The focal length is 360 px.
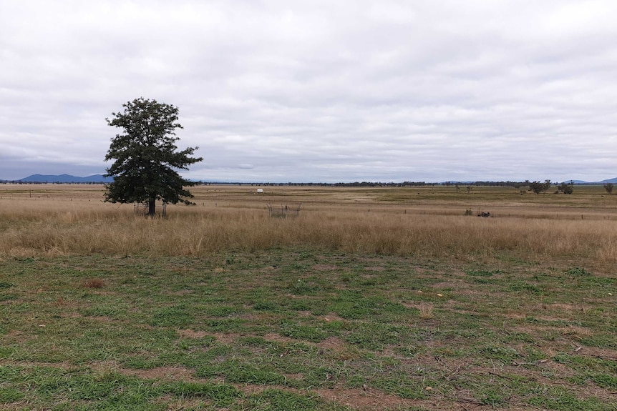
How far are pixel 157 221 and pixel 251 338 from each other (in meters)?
16.7

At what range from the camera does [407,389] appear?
3568 millimetres

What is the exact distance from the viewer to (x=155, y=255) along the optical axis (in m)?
11.5

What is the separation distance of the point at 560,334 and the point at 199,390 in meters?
4.98

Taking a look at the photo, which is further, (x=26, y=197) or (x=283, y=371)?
(x=26, y=197)

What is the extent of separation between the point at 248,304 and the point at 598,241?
14881mm

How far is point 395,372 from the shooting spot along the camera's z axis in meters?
3.93

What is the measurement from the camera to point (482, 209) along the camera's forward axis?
4984cm

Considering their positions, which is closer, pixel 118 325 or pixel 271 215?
pixel 118 325

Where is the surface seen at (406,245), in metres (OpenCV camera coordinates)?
(3.64, 1.48, 13.21)

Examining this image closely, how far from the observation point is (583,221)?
24.4 metres

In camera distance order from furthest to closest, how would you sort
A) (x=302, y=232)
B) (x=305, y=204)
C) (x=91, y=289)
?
(x=305, y=204), (x=302, y=232), (x=91, y=289)

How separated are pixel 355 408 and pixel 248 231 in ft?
41.3

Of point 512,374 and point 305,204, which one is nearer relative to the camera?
point 512,374

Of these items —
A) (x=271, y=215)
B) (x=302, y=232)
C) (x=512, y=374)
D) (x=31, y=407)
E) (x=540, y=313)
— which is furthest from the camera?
(x=271, y=215)

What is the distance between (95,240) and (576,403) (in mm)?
13631

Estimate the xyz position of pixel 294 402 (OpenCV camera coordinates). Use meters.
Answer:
(-0.13, 1.82, 3.29)

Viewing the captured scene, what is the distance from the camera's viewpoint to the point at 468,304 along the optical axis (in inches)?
265

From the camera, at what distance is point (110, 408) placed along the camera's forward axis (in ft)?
10.3

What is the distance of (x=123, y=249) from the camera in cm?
1195

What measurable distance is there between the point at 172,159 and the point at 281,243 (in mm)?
12140

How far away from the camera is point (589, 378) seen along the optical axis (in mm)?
3848

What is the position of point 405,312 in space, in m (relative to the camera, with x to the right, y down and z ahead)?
(1.67, 1.83, 6.14)
